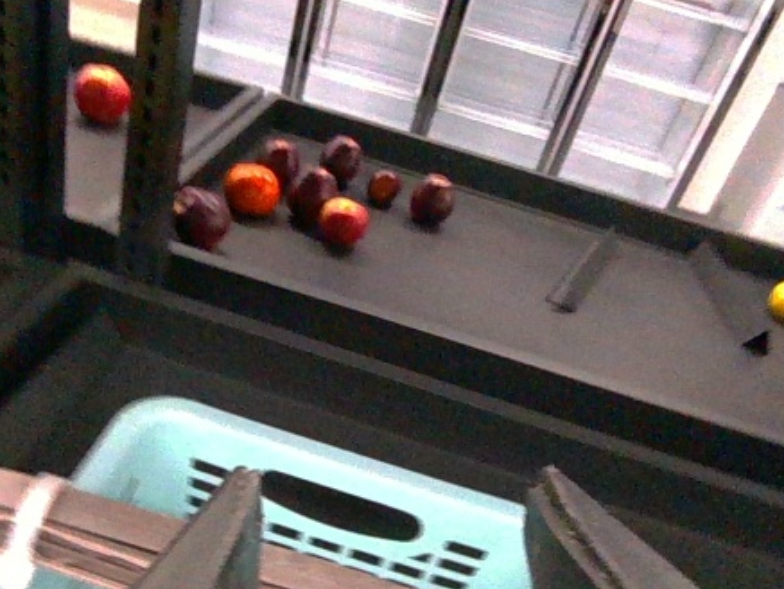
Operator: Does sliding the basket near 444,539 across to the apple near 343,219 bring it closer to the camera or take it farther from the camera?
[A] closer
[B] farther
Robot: B
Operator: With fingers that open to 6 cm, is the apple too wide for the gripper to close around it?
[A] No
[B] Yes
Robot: B
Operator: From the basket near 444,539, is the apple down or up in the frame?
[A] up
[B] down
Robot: A
